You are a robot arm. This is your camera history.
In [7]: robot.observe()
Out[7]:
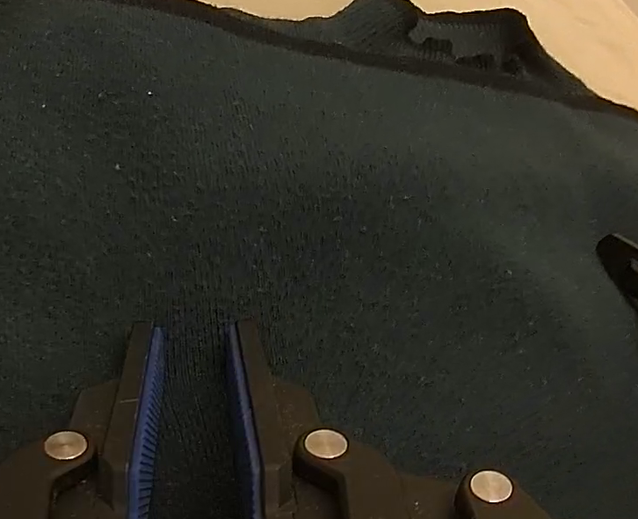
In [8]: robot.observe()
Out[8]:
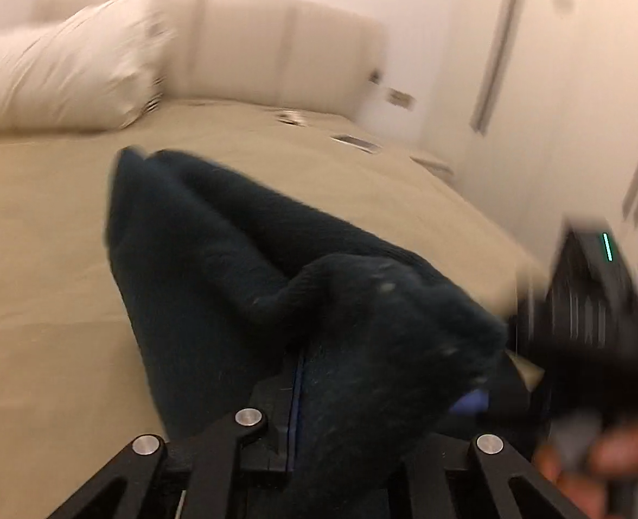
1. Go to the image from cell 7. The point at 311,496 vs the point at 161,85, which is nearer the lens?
the point at 311,496
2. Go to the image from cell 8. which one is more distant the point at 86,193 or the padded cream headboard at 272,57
the padded cream headboard at 272,57
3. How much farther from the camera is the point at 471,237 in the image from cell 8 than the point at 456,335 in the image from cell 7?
538 millimeters
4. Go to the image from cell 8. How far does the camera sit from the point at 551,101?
1199 millimeters
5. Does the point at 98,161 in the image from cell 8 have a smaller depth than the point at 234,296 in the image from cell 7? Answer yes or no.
no
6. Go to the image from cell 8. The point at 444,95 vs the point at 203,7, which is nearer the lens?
the point at 203,7
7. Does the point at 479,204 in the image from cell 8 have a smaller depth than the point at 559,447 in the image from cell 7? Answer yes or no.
no
